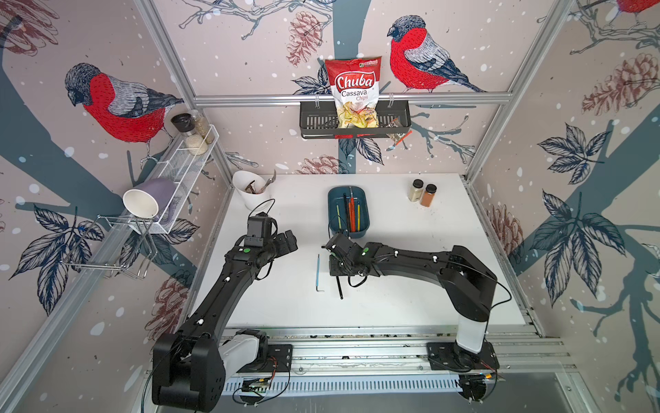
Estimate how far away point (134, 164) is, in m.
0.719
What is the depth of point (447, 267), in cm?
50.1
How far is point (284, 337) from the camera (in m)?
0.809
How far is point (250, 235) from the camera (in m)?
0.647
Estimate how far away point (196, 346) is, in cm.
39.5
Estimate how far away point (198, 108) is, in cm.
95.1
